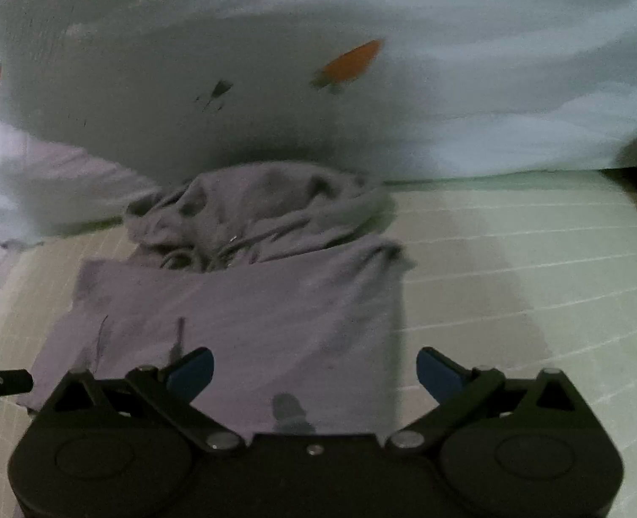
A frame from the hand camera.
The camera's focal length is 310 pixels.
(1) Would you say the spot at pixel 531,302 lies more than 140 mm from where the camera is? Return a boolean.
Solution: true
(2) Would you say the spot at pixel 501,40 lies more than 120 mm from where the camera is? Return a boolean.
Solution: true
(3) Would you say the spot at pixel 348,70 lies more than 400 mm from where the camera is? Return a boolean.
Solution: false
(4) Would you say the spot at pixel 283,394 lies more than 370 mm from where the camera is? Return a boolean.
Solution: false
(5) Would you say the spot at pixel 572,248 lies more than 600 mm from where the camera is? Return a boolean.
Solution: false
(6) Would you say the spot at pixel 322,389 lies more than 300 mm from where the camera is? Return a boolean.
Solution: false
